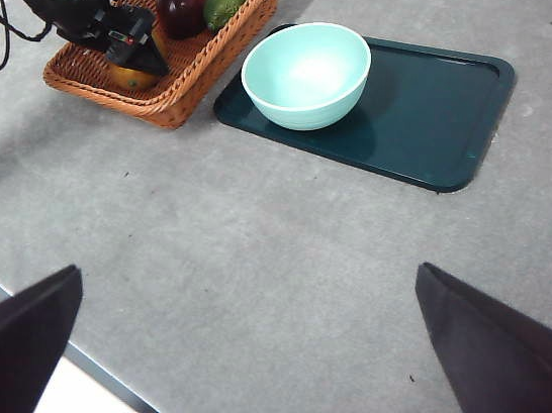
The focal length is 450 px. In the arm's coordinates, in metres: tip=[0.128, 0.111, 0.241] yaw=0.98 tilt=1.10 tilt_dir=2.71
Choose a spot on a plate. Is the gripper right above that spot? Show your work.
Plate: at (422, 121)
Where the gripper would land: below the picture
Error right in the picture ≈ 0.100 m
Error up in the picture ≈ 0.250 m
Picture right, in the arm's axes = (cos(yaw), sin(yaw)) = (cos(0.98), sin(0.98)) = (0.557, 0.830)
Picture up, in the arm's axes = (-sin(yaw), cos(yaw)) = (-0.830, 0.557)
Move = error right * picture right + error up * picture up = 0.100 * (0.557, 0.830) + 0.250 * (-0.830, 0.557) = (-0.152, 0.222) m
New position = tip + move = (0.128, 0.111) + (-0.152, 0.222) = (-0.024, 0.333) m
Length of the move = sqrt((-0.152)^2 + 0.222^2) = 0.269 m
Lined up (within 0.02 m)? 0.269 >= 0.02, so no
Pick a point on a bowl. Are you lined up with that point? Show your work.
Bowl: at (306, 74)
Where the gripper would land: below the picture
Error right in the picture ≈ 0.004 m
Error up in the picture ≈ 0.325 m
Picture right, in the arm's axes = (cos(yaw), sin(yaw)) = (cos(0.98), sin(0.98)) = (0.557, 0.830)
Picture up, in the arm's axes = (-sin(yaw), cos(yaw)) = (-0.830, 0.557)
Move = error right * picture right + error up * picture up = 0.004 * (0.557, 0.830) + 0.325 * (-0.830, 0.557) = (-0.268, 0.184) m
New position = tip + move = (0.128, 0.111) + (-0.268, 0.184) = (-0.140, 0.295) m
Length of the move = sqrt((-0.268)^2 + 0.184^2) = 0.325 m
Lined up (within 0.02 m)? 0.325 >= 0.02, so no
